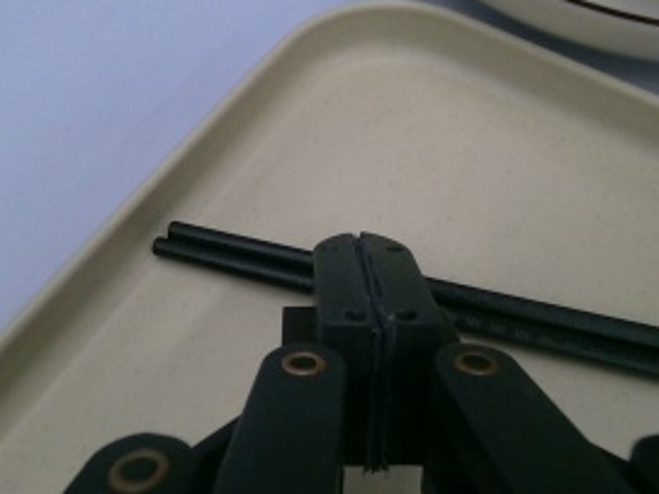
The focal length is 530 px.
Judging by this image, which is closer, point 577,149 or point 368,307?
point 368,307

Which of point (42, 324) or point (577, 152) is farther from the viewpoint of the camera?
point (577, 152)

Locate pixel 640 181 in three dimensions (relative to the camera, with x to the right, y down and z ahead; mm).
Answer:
(75, -16, 130)

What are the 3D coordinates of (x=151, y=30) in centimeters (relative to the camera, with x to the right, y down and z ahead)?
(-5.2, -6.4, 15.2)

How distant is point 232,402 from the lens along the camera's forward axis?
105mm

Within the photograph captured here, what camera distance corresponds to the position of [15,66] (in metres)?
0.14

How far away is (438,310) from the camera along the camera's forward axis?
0.248 ft

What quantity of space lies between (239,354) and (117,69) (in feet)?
0.30

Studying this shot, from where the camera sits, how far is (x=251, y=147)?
13.1 centimetres

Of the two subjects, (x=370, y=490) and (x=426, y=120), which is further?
(x=426, y=120)

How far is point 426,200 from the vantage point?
0.13 meters

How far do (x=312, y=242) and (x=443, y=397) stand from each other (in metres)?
0.06

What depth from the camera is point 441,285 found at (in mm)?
100

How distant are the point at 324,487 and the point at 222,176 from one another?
9.2 cm

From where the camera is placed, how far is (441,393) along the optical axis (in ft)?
0.21

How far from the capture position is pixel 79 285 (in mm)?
108

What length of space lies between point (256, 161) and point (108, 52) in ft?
0.20

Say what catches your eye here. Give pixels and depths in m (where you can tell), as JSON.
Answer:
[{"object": "beige tray", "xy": [516, 139], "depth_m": 0.135}, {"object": "rimmed plate", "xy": [638, 13]}]
